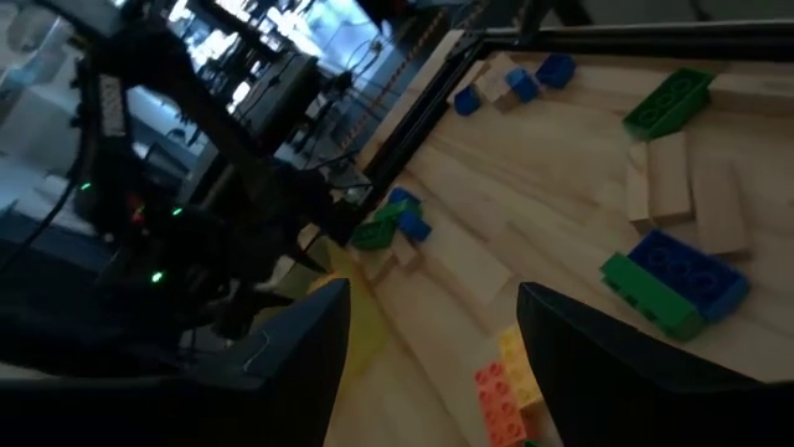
To find the small blue block near <704, 279> in the image after spotting the yellow block near <525, 386>, should I look left or right?
Answer:
Right.
If the wrist rolled 180 degrees so the camera is upside down, would the square four-stud blue block near <519, 81> show up to the right or left of the small blue block near <704, 279>?
Answer:
Right.
If this image were spun half a turn, would the gripper appear right of the yellow block near <525, 386>?
Answer:
Yes.
Suppose a lens blur is added that grows stronger with distance from the camera. Which of the square four-stud blue block near <519, 81> or the orange block near <500, 426> would be less blurred?
Answer:
The orange block.
